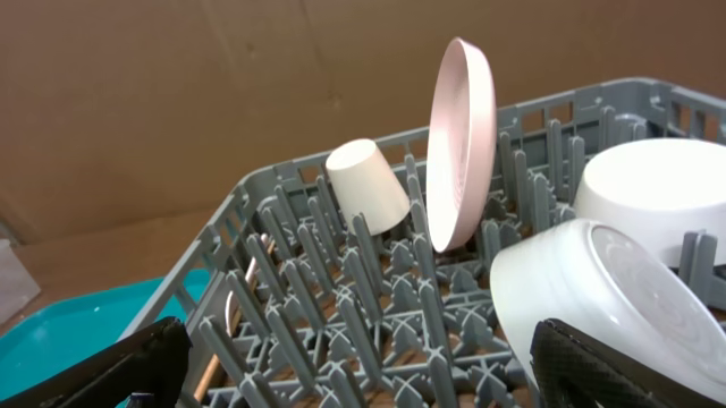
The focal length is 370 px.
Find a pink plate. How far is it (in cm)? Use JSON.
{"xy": [452, 139], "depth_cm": 40.5}
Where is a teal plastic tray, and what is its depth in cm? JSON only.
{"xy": [72, 329], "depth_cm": 46.7}
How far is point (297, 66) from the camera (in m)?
0.568
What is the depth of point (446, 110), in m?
0.397
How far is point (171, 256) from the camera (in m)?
0.577
